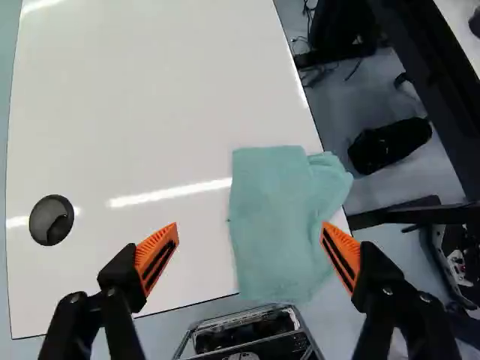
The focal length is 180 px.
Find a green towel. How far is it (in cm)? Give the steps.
Position in the image: (274, 217)
Opposite edges: (282, 302), (294, 146)
Size in the image = √((294 - 282)² + (302 - 146)²) = 156 px
True size ≈ 24.5 cm
Depth = focal length · true size / size in the image = 180 · 24.5 / 156 = 28.3 cm
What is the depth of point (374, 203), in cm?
108.1
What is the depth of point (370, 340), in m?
0.080
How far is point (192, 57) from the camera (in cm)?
36.1
